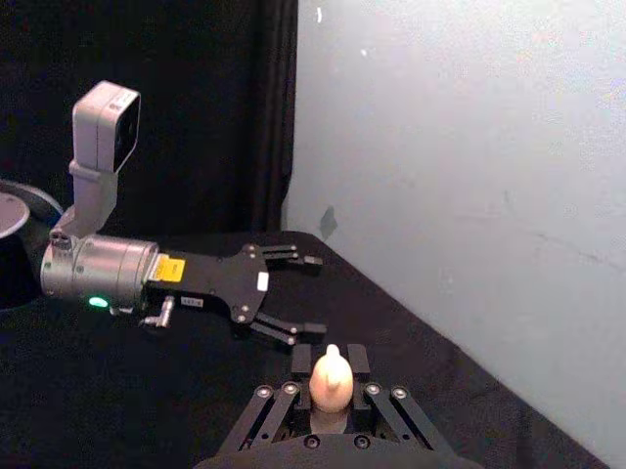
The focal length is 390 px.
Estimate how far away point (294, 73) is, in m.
0.891
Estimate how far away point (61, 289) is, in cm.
29.3
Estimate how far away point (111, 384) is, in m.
0.371
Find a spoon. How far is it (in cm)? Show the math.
Position in the image: (331, 381)
Endpoints: (310, 379), (353, 379)
Size in the image = 353 − 310 = 43 px
Physical size ≈ 1.5 cm
Distance from the camera = focal length × physical size / size in the image = 390 × 1.5 / 43 = 13.6 cm
